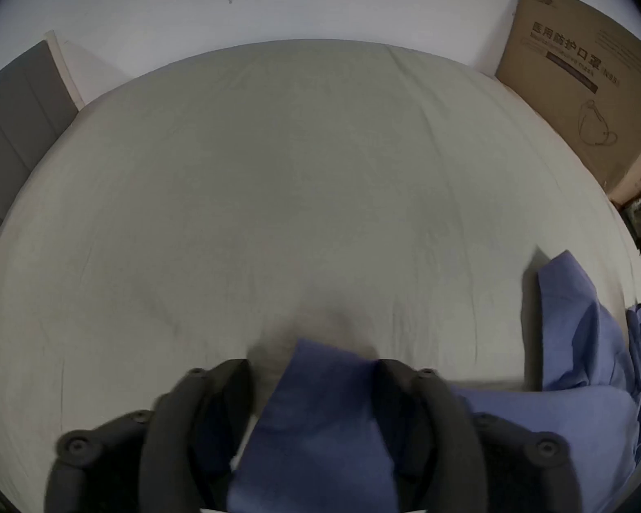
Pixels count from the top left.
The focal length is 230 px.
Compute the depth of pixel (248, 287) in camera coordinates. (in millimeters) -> approx. 121 millimeters
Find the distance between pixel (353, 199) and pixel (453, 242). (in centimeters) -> approx. 7.4 centimeters
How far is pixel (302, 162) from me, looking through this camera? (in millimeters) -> approx. 169 millimeters
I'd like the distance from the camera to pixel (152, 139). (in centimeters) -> approx. 19.5 centimeters
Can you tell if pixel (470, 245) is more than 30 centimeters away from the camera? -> nope
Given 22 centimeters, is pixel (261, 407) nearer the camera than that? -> yep
